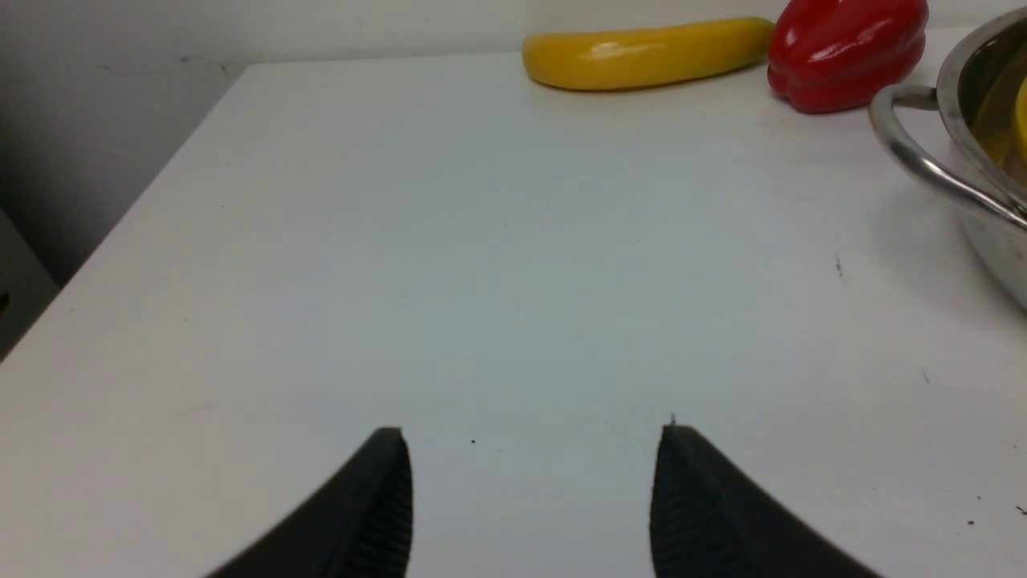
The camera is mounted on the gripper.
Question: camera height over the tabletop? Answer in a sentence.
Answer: The camera is at 23.1 cm.

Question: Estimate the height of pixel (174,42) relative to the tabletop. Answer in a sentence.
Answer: It's 1.5 cm up.

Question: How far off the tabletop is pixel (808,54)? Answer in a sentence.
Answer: Its height is 4.1 cm.

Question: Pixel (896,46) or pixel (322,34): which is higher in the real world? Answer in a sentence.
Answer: Pixel (896,46) is higher.

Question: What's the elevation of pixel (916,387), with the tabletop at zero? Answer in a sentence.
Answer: Its height is 0.0 cm.

